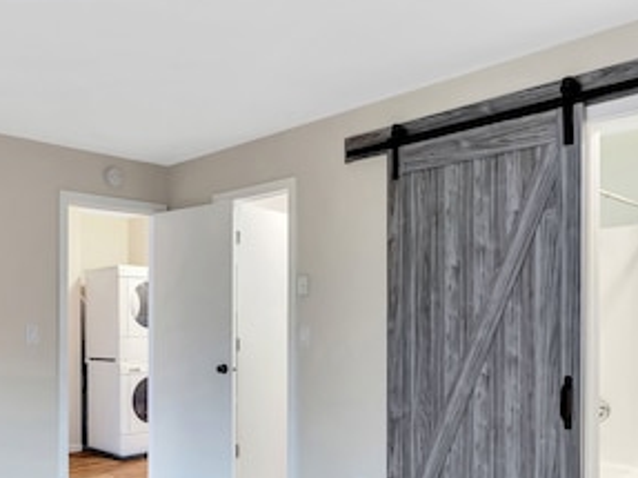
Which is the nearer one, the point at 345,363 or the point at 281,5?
the point at 281,5

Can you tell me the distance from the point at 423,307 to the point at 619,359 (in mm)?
1548

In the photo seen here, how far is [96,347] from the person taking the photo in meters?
5.92

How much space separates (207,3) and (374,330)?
1.88 meters

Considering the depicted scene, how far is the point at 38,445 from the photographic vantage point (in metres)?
3.85

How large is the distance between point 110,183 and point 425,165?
2234 mm

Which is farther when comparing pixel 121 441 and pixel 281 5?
pixel 121 441

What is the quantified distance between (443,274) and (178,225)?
81.6 inches

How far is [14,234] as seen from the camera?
12.7 ft

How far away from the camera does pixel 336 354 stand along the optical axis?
3.75 metres

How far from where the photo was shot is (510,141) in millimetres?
3231

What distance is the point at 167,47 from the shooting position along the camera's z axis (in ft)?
9.48

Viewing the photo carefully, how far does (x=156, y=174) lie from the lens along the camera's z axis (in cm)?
488

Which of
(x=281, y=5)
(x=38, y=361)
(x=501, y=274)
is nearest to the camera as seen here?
(x=281, y=5)

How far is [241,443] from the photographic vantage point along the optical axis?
4450mm

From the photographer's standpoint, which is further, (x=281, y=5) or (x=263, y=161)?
(x=263, y=161)

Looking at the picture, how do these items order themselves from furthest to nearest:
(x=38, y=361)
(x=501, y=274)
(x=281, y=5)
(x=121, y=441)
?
1. (x=121, y=441)
2. (x=38, y=361)
3. (x=501, y=274)
4. (x=281, y=5)

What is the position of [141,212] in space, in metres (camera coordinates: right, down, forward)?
(-1.33, -0.20, 4.77)

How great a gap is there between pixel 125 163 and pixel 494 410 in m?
2.97

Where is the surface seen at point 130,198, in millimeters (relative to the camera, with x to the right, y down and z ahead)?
(-1378, -293, 4646)

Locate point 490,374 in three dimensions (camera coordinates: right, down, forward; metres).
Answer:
(0.76, 0.64, 3.18)

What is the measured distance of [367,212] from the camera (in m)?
3.72

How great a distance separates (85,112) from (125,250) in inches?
133
